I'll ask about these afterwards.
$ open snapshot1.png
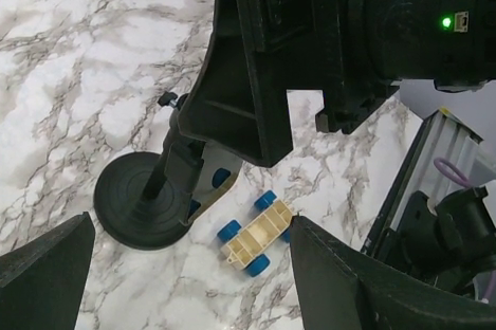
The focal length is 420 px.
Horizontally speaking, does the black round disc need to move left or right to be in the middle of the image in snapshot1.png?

right

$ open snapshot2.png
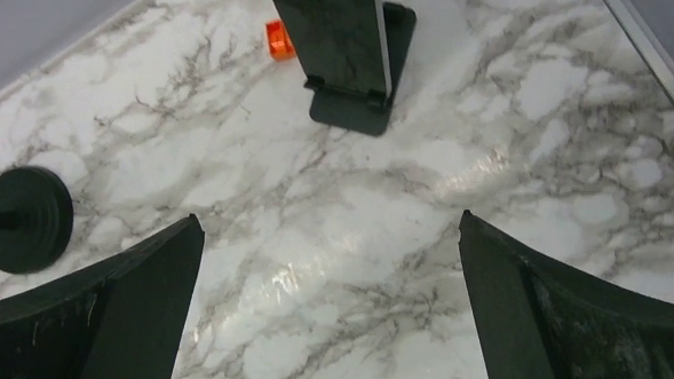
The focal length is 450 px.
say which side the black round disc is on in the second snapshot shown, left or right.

left

